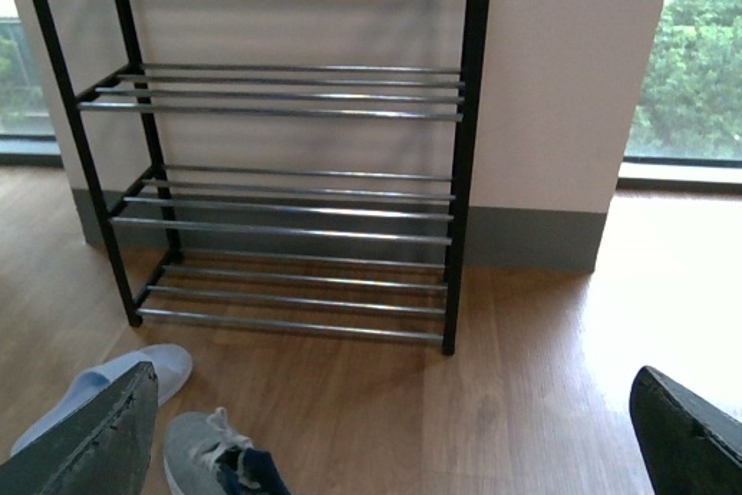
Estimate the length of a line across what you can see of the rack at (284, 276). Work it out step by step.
True size: about 48.0 cm
Opposite edges: (71, 128), (475, 128)
Size in pixels = 475 - 71 = 404 px
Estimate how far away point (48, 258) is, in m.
1.056
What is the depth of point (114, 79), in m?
0.760
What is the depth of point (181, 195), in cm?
102.8
